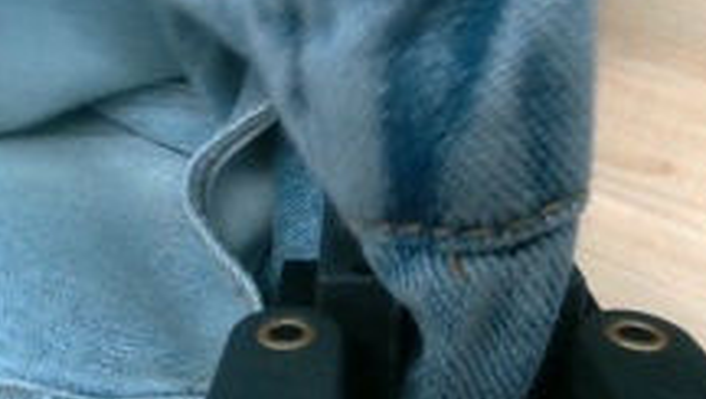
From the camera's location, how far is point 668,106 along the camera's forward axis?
0.849 feet

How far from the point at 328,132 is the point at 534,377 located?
0.035 m

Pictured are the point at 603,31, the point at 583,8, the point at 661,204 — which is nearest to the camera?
the point at 583,8

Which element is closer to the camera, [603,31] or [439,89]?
[439,89]

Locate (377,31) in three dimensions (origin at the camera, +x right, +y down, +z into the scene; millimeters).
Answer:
(2, -16, 69)

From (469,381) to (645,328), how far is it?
2.0cm

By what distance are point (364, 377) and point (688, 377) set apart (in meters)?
0.033

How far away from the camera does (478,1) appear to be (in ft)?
0.219

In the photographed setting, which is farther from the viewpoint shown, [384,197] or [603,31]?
[603,31]

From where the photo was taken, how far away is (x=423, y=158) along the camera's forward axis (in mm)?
71

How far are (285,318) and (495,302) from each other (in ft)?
0.073

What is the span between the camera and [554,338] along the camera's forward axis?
8.0 centimetres

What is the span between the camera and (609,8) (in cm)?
29.5

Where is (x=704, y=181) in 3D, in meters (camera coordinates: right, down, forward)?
(0.117, -0.006, 0.237)

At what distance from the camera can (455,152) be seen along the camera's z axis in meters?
0.070

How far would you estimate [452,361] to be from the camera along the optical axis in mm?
76

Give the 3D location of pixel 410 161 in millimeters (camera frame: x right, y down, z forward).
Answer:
(6, -4, 71)

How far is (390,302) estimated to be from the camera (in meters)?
0.078

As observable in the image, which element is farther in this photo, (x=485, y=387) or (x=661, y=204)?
(x=661, y=204)

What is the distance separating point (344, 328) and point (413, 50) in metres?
0.031

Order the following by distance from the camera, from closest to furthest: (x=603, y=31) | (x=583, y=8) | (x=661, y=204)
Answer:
(x=583, y=8) < (x=661, y=204) < (x=603, y=31)

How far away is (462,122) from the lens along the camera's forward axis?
69 millimetres
